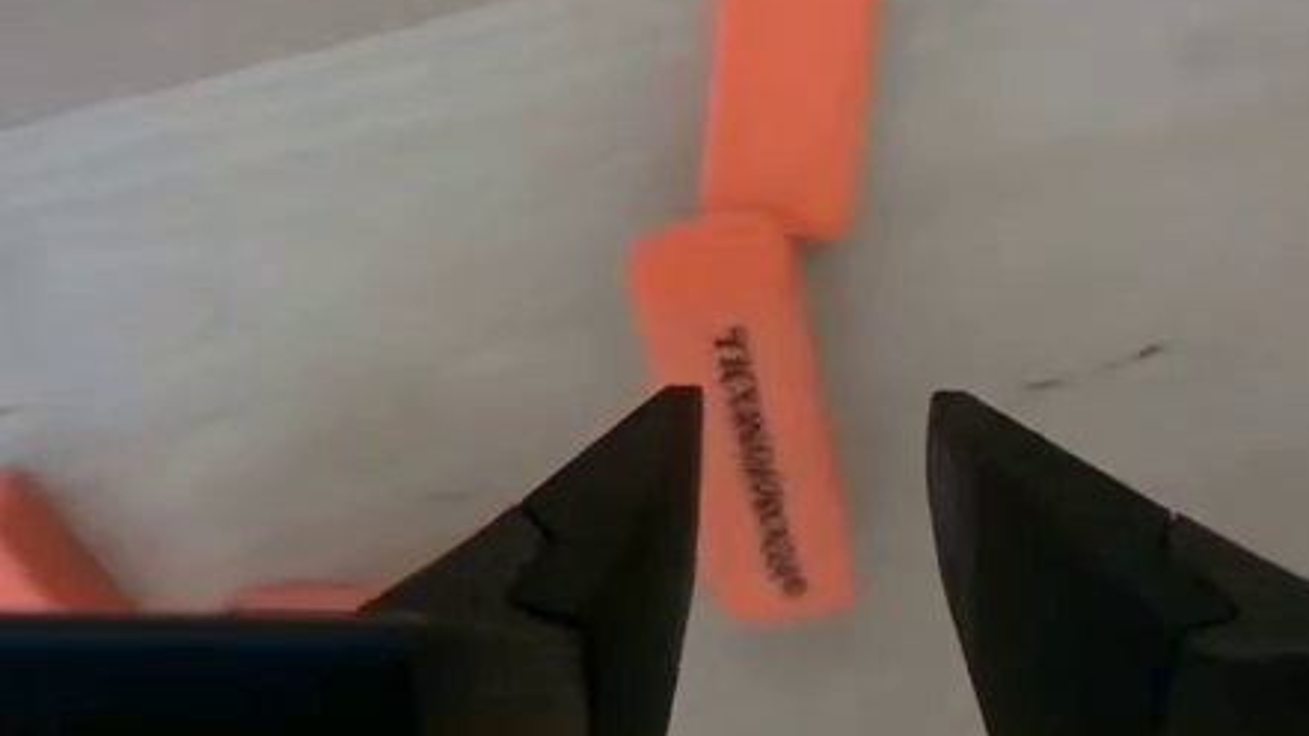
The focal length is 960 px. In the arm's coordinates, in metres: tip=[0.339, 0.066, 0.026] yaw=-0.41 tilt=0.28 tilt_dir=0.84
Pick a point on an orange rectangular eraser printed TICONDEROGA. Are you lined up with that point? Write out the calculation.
Orange rectangular eraser printed TICONDEROGA: at (716, 268)
Spot straight below the gripper: (786, 395)
Gap right in the image ≈ -0.009 m
Gap up in the image ≈ 0.017 m
Image right, in the arm's axes = (cos(yaw), sin(yaw)) = (cos(-0.41), sin(-0.41)) = (0.917, -0.399)
Image up, in the arm's axes = (-sin(yaw), cos(yaw)) = (0.399, 0.917)
Move = gap right × image right + gap up × image up = -0.009 × (0.917, -0.399) + 0.017 × (0.399, 0.917) = (-0.001, 0.019) m
Goal = tip + move = (0.339, 0.066) + (-0.001, 0.019) = (0.338, 0.085) m
Distance to move = √((-0.001)² + 0.019²) = 0.019 m
Lined up (within 0.02 m)? 0.019 < 0.02, so yes
